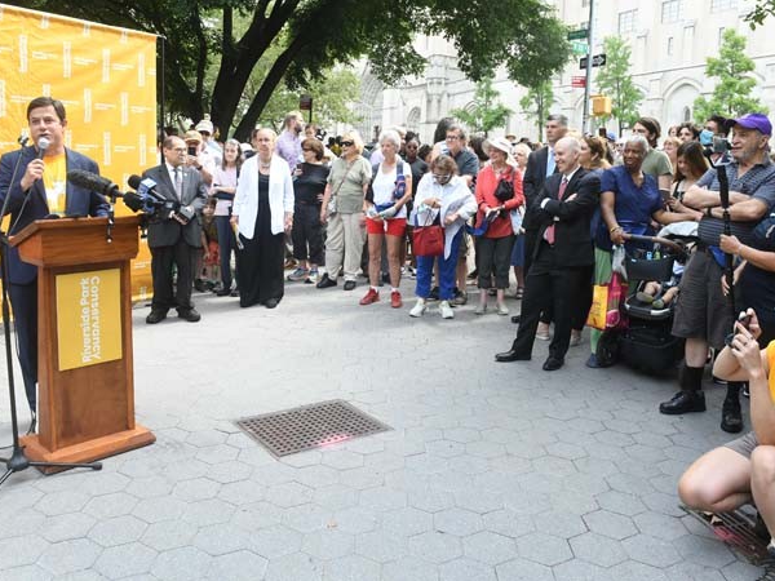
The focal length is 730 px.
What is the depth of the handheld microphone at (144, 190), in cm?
399.0
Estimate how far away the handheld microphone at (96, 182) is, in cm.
391.6
